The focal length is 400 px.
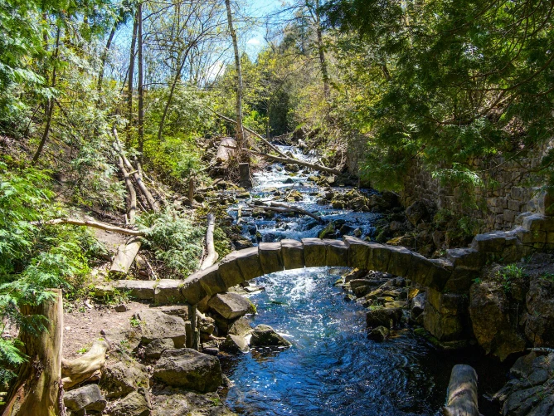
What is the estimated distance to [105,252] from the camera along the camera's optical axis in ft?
22.5

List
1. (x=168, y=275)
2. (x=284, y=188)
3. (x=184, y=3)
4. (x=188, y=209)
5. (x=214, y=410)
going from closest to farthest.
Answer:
(x=214, y=410) < (x=168, y=275) < (x=188, y=209) < (x=184, y=3) < (x=284, y=188)

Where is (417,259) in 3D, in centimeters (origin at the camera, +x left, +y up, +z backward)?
(-230, -84, -667)

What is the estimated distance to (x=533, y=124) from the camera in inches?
153

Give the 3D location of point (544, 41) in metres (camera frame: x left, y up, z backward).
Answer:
(-2.69, 1.67, -4.10)

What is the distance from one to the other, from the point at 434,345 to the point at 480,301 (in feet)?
3.90

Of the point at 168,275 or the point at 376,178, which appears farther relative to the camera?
the point at 168,275

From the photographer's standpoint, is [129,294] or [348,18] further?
[129,294]

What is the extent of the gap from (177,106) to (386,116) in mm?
9272

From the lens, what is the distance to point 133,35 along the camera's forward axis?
12.0m

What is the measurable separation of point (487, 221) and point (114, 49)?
10.9 meters

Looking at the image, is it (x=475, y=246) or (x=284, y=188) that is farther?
(x=284, y=188)

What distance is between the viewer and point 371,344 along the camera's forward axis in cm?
705

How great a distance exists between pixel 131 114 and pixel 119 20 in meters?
7.14

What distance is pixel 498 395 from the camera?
16.7 ft

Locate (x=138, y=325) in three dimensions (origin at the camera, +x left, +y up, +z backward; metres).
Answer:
(1.85, -1.58, -5.38)

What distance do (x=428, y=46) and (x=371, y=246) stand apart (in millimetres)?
3341

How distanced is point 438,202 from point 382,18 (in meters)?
7.28

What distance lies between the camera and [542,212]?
618 centimetres

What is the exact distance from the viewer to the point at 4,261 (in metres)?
2.68

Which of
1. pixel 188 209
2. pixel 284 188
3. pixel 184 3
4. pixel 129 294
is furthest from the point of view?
pixel 284 188

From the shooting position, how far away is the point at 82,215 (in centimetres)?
666

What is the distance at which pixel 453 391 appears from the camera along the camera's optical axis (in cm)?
446
